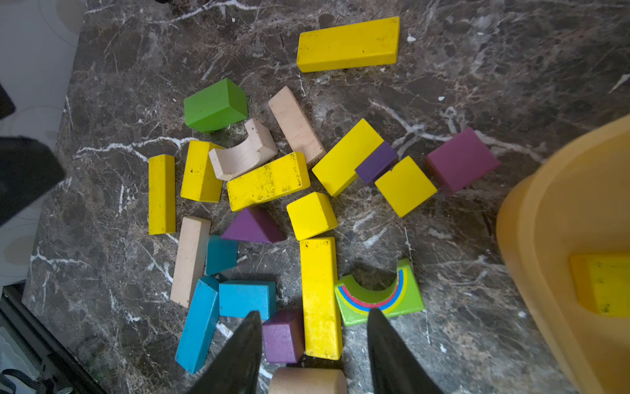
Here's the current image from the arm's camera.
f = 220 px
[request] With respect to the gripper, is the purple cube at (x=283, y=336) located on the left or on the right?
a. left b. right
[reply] a.
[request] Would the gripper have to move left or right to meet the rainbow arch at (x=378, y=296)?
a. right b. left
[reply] a.
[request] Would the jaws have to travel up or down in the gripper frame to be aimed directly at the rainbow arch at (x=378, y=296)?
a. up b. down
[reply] b.
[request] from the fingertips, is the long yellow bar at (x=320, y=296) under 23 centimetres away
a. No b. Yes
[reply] b.
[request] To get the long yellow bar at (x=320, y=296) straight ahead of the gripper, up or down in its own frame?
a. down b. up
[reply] a.
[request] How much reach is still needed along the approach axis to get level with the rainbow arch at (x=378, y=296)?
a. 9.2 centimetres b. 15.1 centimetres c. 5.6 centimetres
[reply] c.
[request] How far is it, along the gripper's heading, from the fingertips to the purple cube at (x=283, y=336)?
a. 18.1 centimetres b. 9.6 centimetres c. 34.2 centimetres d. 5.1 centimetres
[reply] d.
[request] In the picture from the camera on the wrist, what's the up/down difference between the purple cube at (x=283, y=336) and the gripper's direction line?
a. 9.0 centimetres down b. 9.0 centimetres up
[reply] a.
